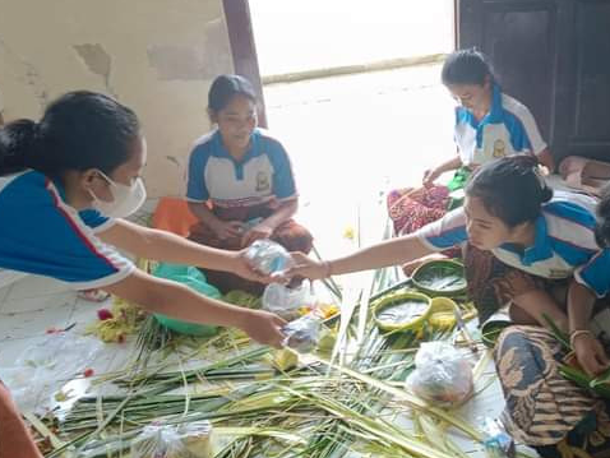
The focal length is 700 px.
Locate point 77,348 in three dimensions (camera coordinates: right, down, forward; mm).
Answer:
(-915, 484, 2839)

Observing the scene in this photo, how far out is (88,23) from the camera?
358 cm

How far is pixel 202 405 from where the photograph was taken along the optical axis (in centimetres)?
237

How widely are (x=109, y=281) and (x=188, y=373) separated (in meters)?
0.99

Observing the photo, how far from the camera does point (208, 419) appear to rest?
2.31 metres

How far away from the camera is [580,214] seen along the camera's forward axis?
6.62 feet

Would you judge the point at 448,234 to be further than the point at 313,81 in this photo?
No

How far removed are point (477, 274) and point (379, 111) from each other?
3.12 m

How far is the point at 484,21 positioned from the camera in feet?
12.0

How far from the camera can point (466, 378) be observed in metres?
2.23

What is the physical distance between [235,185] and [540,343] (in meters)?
1.53

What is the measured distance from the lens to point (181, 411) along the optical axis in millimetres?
2366

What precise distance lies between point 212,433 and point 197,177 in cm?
121

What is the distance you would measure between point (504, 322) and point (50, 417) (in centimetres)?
165

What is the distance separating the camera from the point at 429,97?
5464 millimetres

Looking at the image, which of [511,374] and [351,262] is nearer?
[511,374]

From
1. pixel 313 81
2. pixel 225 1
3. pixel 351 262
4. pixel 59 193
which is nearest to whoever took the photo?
pixel 59 193

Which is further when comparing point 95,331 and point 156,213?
point 156,213

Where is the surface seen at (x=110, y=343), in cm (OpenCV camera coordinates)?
(-79, 47, 285)

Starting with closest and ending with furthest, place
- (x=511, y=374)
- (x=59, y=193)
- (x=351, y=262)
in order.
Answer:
(x=59, y=193)
(x=511, y=374)
(x=351, y=262)

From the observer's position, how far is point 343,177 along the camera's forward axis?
420 centimetres

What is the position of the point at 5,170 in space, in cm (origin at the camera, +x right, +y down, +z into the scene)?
(-65, -13, 156)

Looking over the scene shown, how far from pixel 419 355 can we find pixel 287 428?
50 cm
